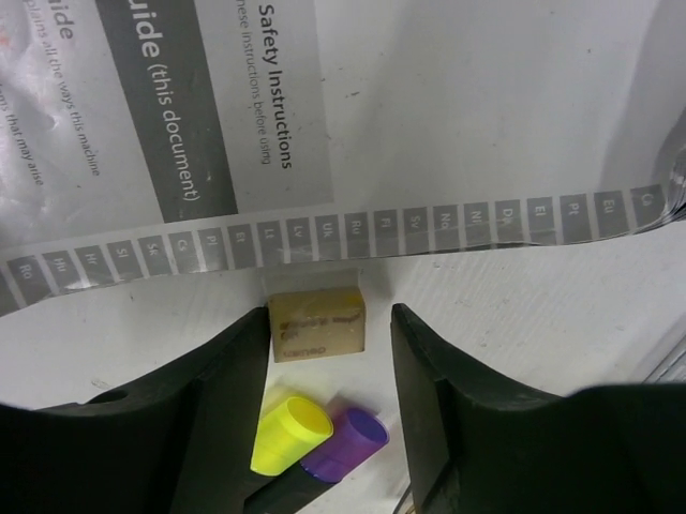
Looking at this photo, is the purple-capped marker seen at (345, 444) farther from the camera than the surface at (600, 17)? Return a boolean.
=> True
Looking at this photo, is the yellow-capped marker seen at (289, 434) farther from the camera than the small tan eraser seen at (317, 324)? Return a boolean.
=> True
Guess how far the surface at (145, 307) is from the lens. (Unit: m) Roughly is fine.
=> 0.14 meters
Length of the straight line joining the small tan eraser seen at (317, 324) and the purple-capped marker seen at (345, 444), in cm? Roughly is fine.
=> 7 centimeters
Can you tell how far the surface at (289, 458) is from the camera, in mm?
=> 171 millimeters
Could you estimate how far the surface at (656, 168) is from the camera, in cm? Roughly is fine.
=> 10 centimeters
